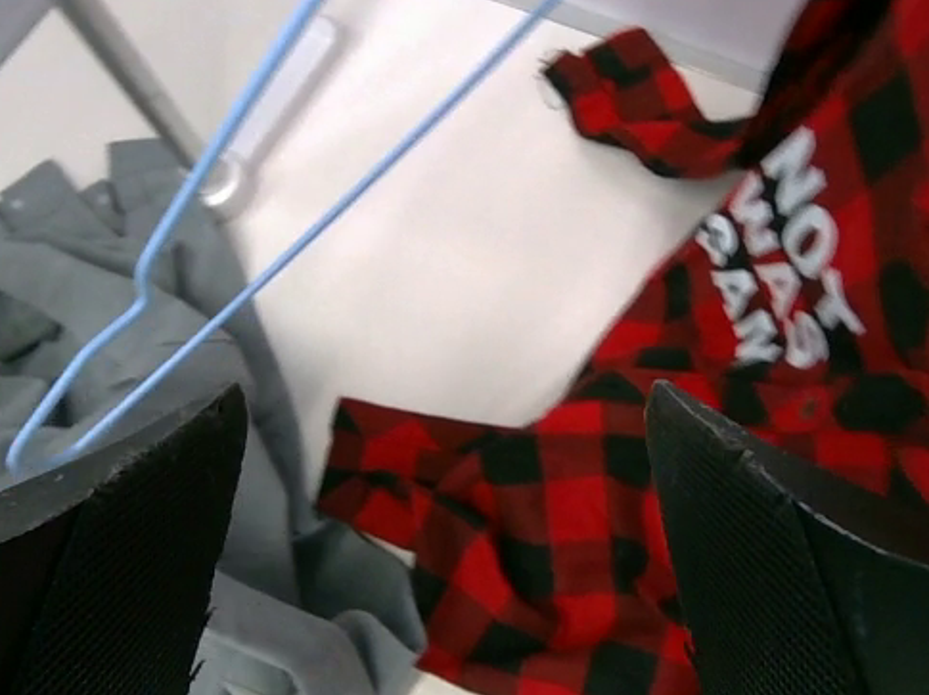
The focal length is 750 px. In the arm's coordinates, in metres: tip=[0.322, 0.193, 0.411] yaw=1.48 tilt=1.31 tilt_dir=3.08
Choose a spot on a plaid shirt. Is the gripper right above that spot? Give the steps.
Plaid shirt: pixel (834, 309)
Where the gripper would land: (510, 564)
Gap right in the image ≈ 0.160 m
Gap up in the image ≈ 0.095 m
Image right, in the arm's axes = (cos(yaw), sin(yaw)) = (cos(1.48), sin(1.48)) = (0.091, 0.996)
Image up, in the arm's axes = (-sin(yaw), cos(yaw)) = (-0.996, 0.091)
Move = gap right * image right + gap up * image up = 0.160 * (0.091, 0.996) + 0.095 * (-0.996, 0.091) = (-0.080, 0.168) m
Goal = tip + move = (0.322, 0.193) + (-0.080, 0.168) = (0.242, 0.361) m
Distance to move = sqrt((-0.080)^2 + 0.168^2) = 0.186 m
Lined up (within 0.02 m)? 0.186 >= 0.02, so no
